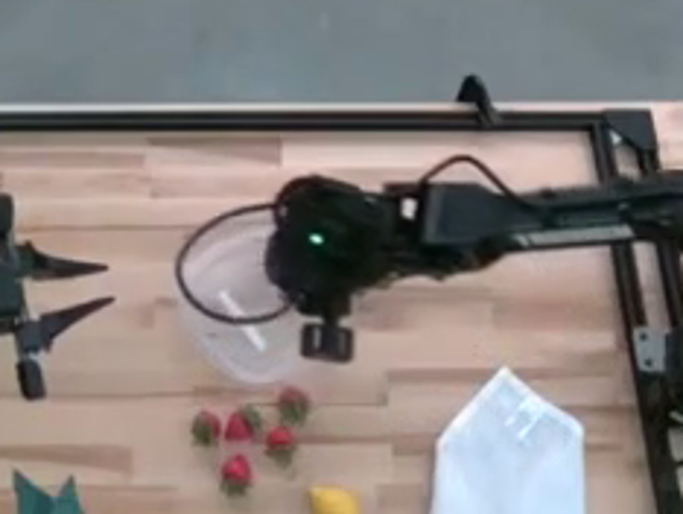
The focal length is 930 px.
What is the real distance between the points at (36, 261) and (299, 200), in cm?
24.1
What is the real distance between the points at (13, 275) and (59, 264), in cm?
7.7
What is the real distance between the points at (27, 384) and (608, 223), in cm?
49.3
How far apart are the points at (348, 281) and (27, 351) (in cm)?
30.6
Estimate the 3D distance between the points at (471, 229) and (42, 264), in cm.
37.6
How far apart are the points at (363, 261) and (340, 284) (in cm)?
5.4
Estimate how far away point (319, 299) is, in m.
0.929
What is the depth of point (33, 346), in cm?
82.3
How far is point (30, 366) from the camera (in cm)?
80.9
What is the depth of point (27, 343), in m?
0.822
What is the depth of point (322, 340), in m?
0.906
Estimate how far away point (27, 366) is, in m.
0.809
